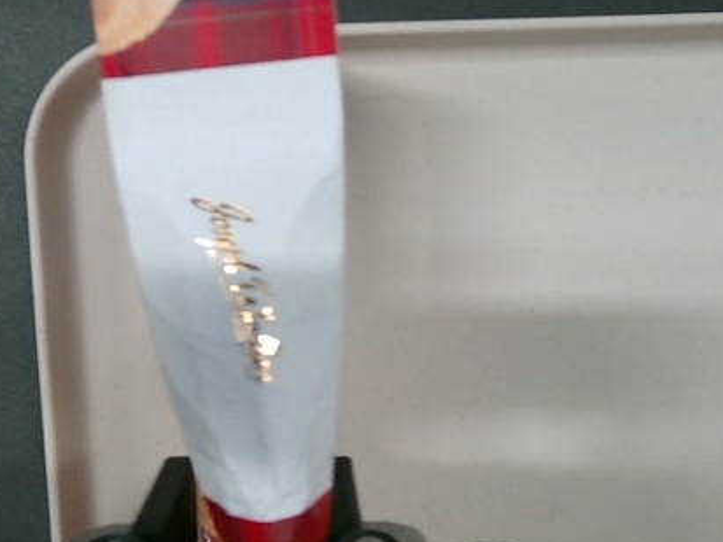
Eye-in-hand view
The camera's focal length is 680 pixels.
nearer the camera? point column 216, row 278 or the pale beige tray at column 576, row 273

point column 216, row 278

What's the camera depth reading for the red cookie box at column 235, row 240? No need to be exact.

4in

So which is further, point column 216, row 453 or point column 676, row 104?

point column 676, row 104

